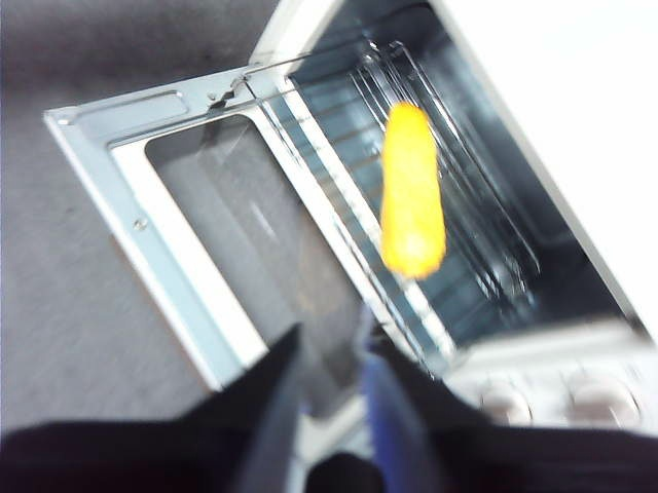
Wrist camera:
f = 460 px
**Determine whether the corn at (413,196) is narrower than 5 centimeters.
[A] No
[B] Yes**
[B]

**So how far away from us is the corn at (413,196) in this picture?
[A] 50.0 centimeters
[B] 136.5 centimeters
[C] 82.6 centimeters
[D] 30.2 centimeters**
[D]

